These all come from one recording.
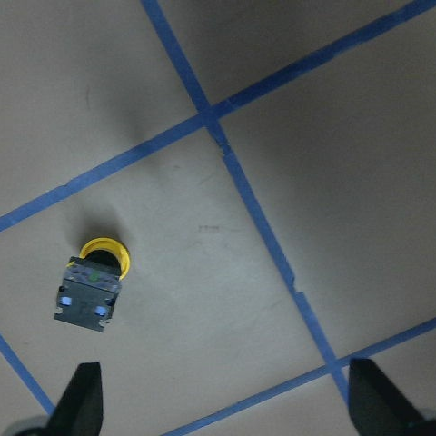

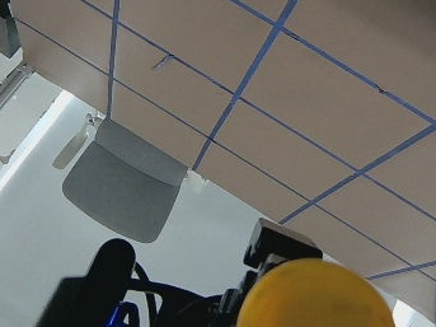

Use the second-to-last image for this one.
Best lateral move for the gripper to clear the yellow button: right.
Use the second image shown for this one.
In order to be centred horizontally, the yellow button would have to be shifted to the left.
